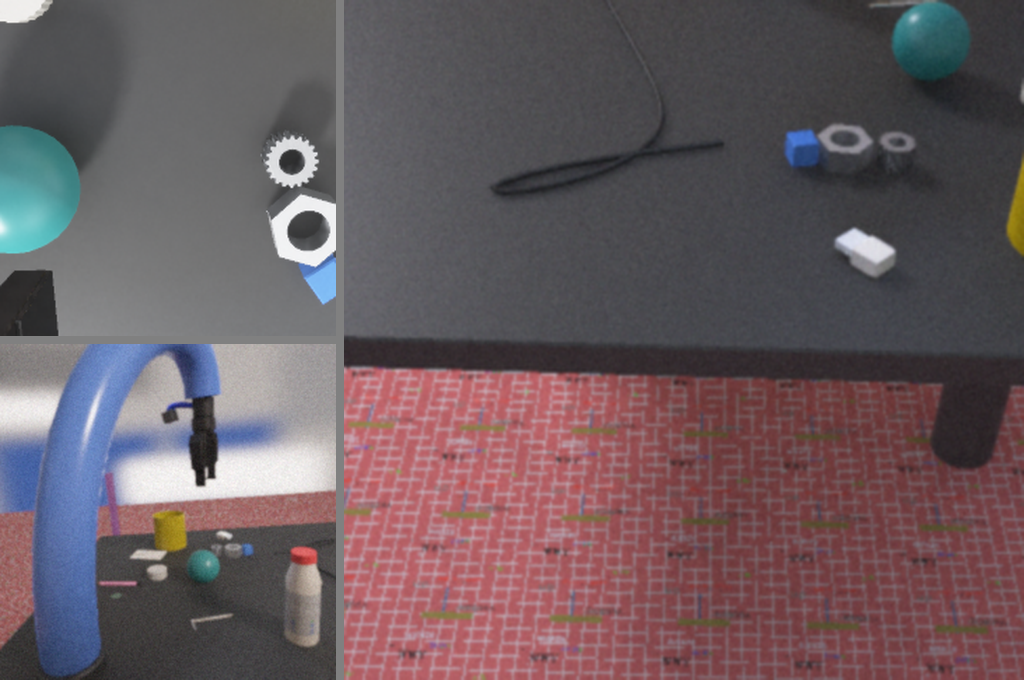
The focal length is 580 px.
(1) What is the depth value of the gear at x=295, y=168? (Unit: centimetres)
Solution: Around 32.4 cm.
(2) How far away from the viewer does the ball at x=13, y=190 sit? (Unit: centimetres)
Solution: It's about 27.8 cm away.
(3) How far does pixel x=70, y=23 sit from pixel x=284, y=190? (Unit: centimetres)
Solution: It comes to 15.5 cm.
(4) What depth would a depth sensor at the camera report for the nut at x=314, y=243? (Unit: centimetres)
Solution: Approximately 33.4 cm.
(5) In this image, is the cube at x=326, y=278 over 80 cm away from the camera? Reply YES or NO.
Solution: NO.
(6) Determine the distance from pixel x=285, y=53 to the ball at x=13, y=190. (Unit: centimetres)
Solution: Roughly 16.3 cm.
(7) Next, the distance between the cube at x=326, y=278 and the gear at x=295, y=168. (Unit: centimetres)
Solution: That's roughly 6.6 cm.
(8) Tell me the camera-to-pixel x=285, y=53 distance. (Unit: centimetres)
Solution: Close to 32.0 cm.
